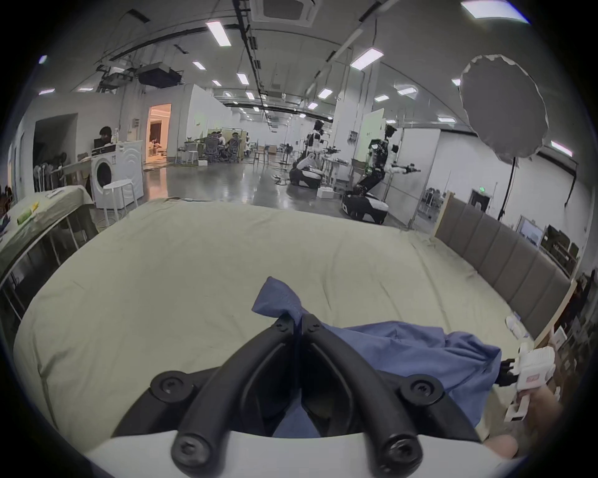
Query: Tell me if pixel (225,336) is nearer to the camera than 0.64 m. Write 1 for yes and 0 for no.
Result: 1
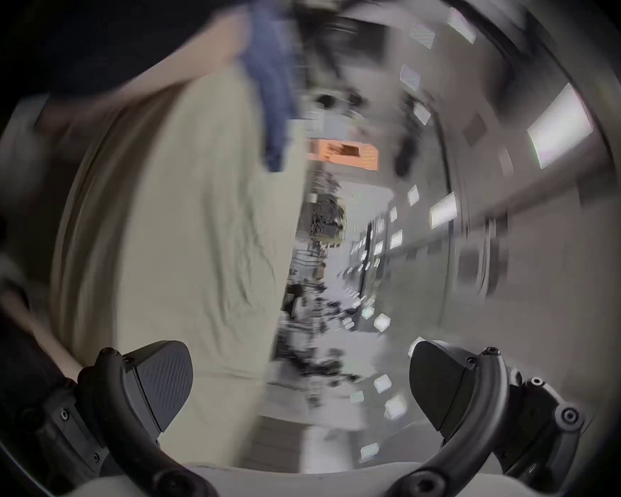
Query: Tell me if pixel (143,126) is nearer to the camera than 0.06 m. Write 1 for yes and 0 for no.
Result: 0
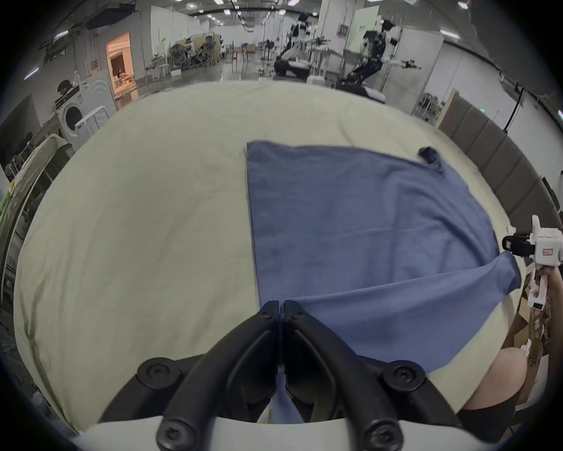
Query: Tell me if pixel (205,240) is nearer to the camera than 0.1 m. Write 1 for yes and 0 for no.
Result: 0
